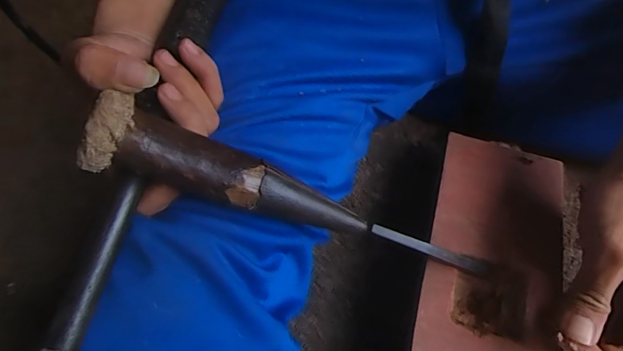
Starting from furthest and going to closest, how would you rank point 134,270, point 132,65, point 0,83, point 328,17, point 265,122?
point 0,83 > point 328,17 > point 265,122 > point 134,270 > point 132,65

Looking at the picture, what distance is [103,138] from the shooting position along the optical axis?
192 mm

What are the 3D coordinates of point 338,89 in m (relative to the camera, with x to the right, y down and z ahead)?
(0.020, -0.065, 0.304)

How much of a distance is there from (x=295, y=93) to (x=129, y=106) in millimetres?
121

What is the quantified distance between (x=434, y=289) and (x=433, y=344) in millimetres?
36

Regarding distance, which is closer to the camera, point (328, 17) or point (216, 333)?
point (216, 333)

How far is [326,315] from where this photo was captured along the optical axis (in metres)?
0.33

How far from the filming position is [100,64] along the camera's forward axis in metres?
0.19

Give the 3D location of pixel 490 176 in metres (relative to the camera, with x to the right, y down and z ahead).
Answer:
(0.145, 0.001, 0.325)

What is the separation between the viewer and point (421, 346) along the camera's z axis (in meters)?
0.26

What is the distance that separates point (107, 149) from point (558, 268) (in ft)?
0.99

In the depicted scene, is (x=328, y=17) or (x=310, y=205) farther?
(x=328, y=17)

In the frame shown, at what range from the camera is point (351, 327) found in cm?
32.4

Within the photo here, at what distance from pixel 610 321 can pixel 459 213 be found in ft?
0.36

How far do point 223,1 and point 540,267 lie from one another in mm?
303

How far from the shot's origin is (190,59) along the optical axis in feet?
0.81

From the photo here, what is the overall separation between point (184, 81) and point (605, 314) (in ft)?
0.93

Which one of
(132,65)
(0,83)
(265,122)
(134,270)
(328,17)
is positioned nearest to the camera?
(132,65)

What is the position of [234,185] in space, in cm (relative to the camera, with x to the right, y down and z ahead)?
(-4.2, 0.5, 22.1)

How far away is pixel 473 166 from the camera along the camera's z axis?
1.076ft

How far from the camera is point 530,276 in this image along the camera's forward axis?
0.944ft

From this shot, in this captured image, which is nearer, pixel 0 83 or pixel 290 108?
pixel 290 108

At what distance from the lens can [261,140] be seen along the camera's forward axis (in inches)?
10.52
